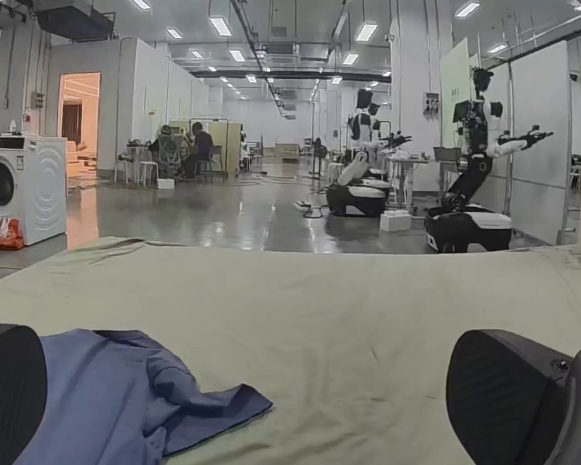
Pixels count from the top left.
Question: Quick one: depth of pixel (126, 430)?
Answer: 35 centimetres

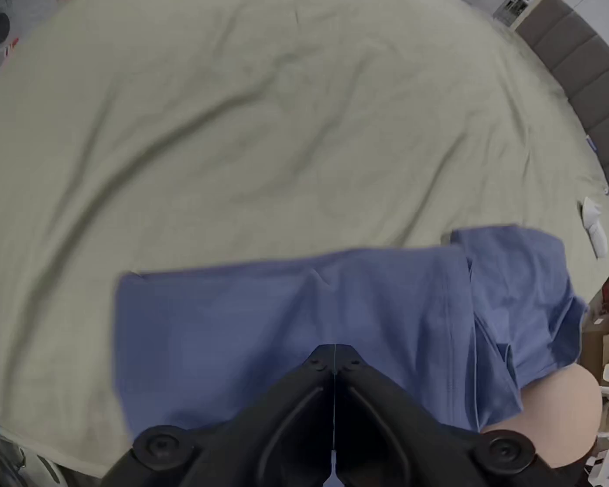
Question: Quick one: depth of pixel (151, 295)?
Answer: 14 centimetres

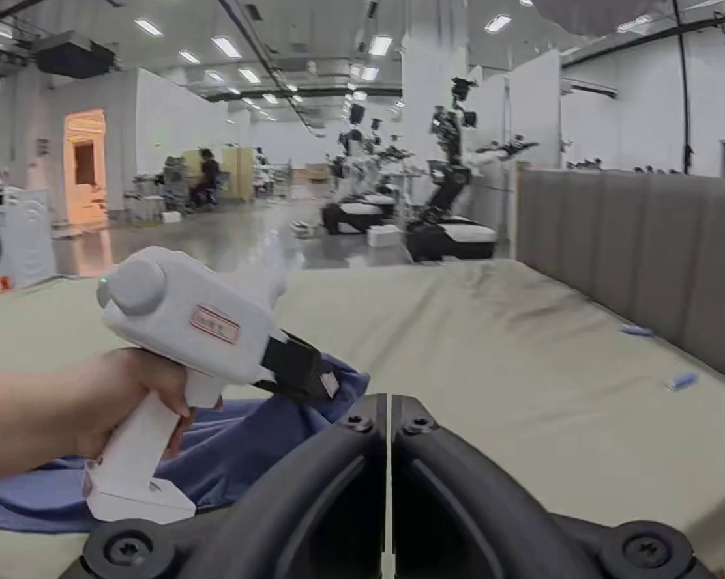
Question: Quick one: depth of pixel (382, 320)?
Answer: 84 centimetres

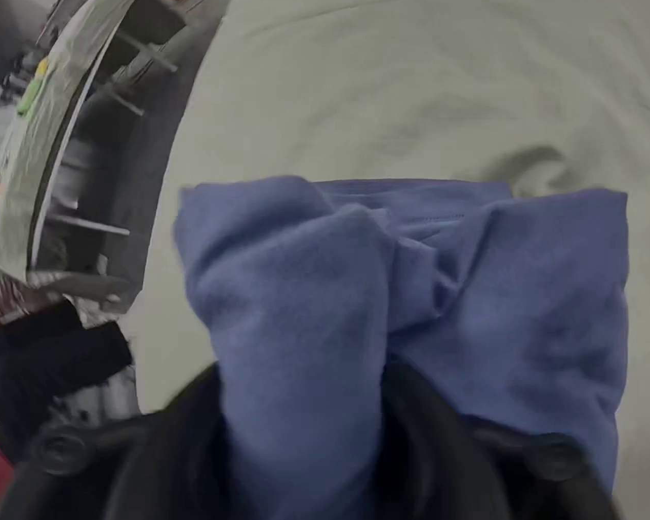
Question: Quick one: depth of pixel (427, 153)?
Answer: 14 centimetres

